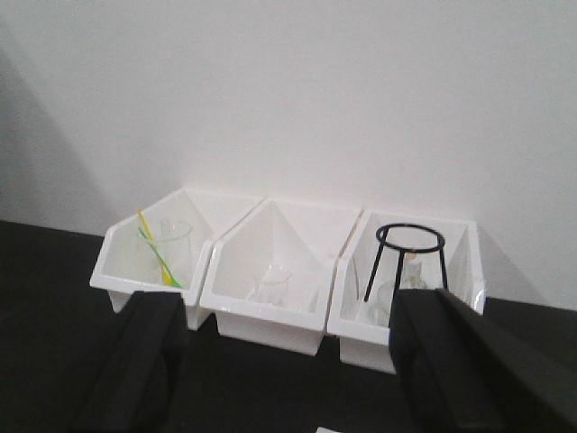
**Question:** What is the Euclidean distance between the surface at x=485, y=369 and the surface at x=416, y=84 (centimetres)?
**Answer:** 56.6

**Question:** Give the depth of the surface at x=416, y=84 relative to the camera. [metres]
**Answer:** 0.597

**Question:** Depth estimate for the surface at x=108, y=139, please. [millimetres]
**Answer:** 782

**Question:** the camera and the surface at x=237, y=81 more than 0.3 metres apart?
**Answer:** Yes

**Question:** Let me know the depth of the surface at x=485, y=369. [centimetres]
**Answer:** 8.1

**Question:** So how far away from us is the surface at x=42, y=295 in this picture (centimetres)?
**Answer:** 66.1

